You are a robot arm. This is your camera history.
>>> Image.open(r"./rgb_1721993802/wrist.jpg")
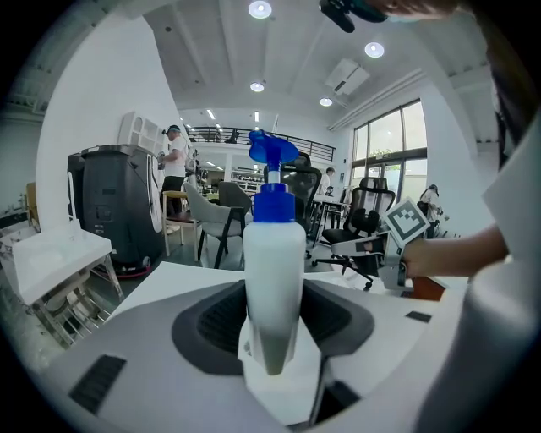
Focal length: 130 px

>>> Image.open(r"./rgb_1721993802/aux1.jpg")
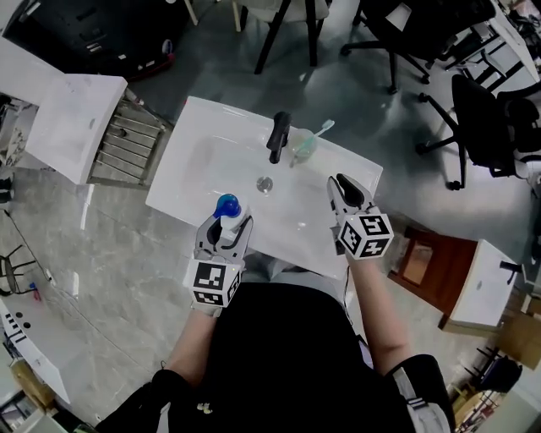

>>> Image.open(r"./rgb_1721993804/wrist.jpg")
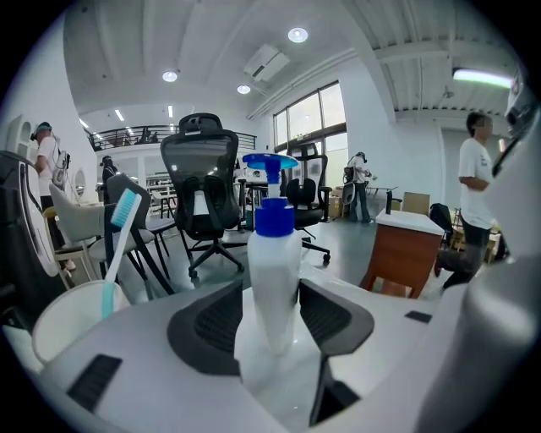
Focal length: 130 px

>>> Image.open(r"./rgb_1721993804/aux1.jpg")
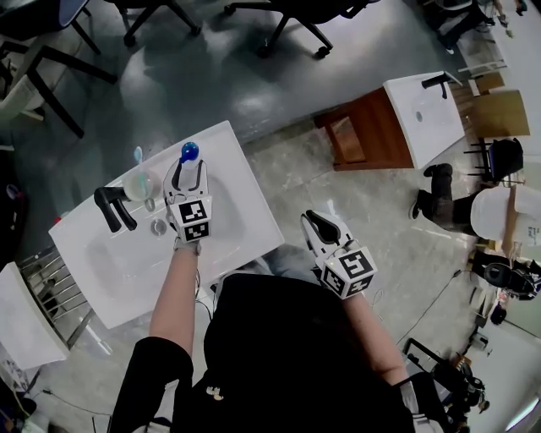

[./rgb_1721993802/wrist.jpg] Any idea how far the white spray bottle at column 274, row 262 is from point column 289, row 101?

696.0 centimeters

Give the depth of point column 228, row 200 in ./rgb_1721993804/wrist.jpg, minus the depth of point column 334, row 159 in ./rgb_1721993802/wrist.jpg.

-468.6 centimeters

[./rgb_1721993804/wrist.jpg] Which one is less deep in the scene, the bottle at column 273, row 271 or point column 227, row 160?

the bottle at column 273, row 271

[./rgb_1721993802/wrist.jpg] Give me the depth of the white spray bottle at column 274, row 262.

8.1 centimeters

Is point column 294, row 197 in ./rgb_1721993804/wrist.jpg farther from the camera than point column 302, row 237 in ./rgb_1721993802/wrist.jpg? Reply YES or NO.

YES

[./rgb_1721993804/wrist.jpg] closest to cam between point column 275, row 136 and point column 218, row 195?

point column 218, row 195

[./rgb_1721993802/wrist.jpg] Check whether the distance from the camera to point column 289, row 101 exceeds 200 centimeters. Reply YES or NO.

YES

